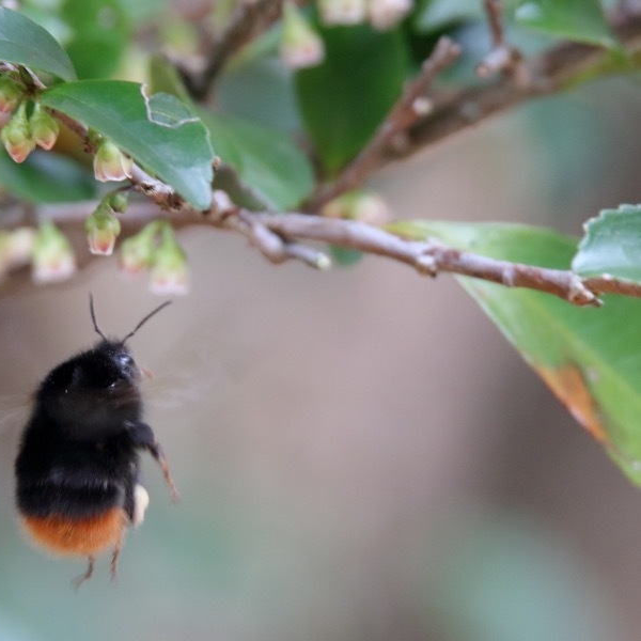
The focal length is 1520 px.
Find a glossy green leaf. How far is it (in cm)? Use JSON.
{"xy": [144, 131], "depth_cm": 8.7}
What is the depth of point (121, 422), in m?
0.11
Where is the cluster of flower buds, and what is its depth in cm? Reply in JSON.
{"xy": [20, 121], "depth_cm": 9.2}
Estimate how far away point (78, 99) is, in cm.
8.8
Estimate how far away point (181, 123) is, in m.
0.09
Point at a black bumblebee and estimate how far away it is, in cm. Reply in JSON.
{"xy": [87, 454], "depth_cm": 11.5}
